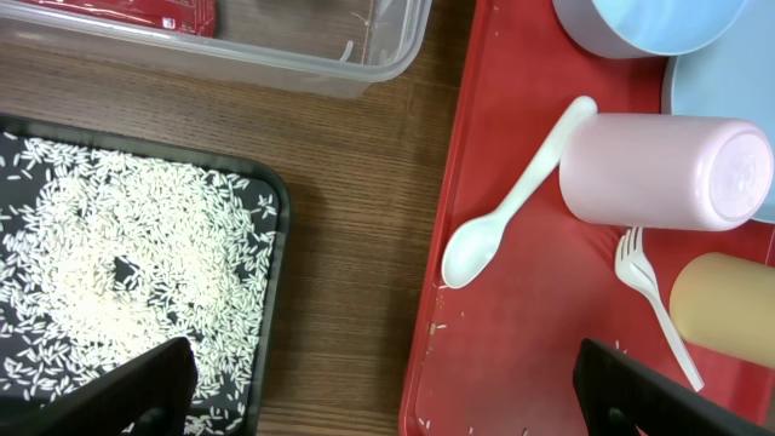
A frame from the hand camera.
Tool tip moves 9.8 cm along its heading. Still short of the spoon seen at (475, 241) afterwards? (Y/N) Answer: Y
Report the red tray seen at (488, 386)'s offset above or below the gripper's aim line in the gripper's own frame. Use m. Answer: 0.159 m down
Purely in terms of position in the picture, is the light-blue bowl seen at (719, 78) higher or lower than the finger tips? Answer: higher
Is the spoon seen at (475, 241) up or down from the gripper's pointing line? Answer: down
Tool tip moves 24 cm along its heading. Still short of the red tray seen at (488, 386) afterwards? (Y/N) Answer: N
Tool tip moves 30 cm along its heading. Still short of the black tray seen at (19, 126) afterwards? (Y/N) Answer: N
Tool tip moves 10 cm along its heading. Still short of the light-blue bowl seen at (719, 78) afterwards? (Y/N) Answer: Y
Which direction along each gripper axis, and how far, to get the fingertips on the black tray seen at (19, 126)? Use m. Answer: 0.199 m left / 0.024 m up / 0.141 m forward
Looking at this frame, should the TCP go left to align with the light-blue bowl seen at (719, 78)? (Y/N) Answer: N
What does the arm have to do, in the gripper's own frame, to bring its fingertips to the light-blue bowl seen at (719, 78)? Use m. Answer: 0.245 m right / 0.040 m up / 0.233 m forward
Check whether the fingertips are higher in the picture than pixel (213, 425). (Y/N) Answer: Y
